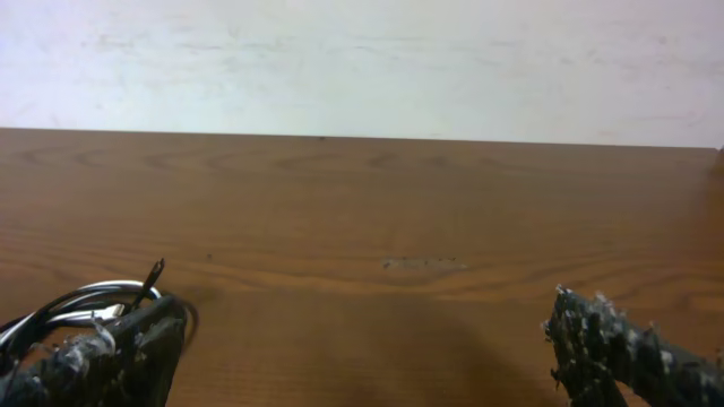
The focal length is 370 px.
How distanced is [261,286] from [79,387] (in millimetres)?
277

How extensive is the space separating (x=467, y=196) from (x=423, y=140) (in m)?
0.174

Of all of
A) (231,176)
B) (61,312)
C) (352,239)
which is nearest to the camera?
(61,312)

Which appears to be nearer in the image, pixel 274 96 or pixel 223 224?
pixel 223 224

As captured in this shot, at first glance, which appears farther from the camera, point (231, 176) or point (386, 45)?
point (386, 45)

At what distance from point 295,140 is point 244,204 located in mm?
192

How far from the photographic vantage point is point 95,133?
62.4 cm

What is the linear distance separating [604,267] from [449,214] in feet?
0.526

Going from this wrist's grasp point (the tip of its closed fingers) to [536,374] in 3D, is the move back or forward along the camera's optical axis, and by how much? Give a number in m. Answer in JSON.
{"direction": "forward", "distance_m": 0.165}

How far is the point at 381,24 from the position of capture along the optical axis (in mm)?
522

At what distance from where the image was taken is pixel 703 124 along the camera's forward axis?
0.574 metres

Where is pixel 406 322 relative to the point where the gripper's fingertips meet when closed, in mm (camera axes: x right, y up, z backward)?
(39, -63, -203)

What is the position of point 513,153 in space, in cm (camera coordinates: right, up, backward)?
(24.1, 7.6, -57.2)

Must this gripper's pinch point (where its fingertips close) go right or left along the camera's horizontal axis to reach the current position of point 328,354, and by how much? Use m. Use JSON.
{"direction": "left", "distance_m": 0.022}

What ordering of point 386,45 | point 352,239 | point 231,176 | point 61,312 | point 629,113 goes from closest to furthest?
point 61,312, point 352,239, point 231,176, point 386,45, point 629,113

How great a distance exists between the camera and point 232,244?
38.0 centimetres

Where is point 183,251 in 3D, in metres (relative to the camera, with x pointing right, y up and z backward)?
(-0.176, -0.050, -0.369)

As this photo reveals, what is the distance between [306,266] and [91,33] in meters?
0.514

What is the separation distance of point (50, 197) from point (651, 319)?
65.3 centimetres

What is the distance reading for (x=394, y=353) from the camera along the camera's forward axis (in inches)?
10.81

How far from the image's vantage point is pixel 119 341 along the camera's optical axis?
0.234ft

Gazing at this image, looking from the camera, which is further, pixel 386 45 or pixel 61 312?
pixel 386 45

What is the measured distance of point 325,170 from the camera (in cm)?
51.6

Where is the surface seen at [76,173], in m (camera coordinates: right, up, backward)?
(-0.391, 0.039, -0.504)

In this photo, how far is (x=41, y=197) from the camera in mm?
453

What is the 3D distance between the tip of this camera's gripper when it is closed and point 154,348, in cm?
4.7

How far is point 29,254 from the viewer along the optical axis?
0.364 metres
